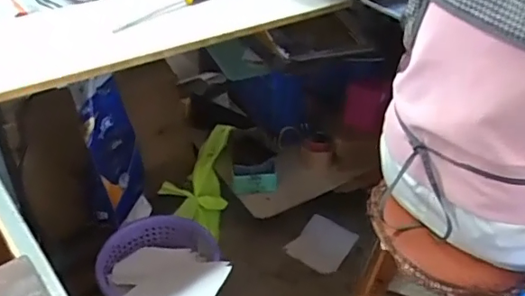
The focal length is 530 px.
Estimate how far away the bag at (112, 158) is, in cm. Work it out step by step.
Edge pixels: (91, 80), (132, 209)
True span ≈ 35.1 cm
Span in pixels = √((132 − 91)² + (209 − 80)²) = 135 px
Distance from the camera = focal length × true span / span in pixels = 530 × 35.1 / 135 = 137.8 cm
